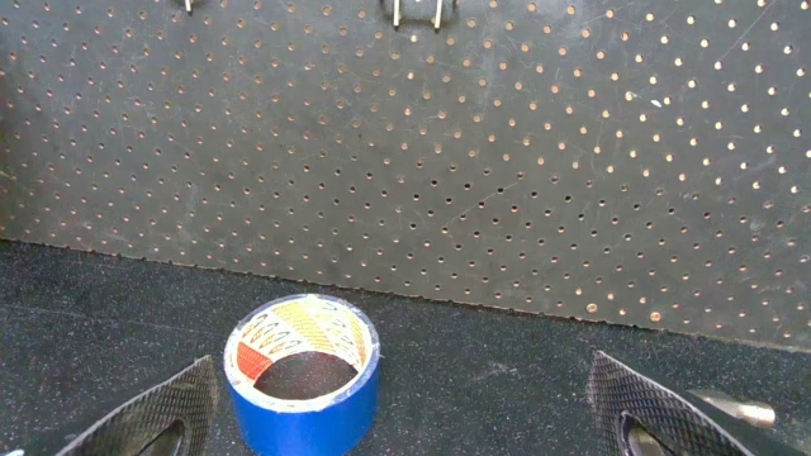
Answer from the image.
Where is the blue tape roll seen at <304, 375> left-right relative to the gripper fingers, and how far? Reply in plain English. I'd say 7.1 cm left.
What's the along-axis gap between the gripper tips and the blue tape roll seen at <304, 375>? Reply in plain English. Close to 13.2 cm.
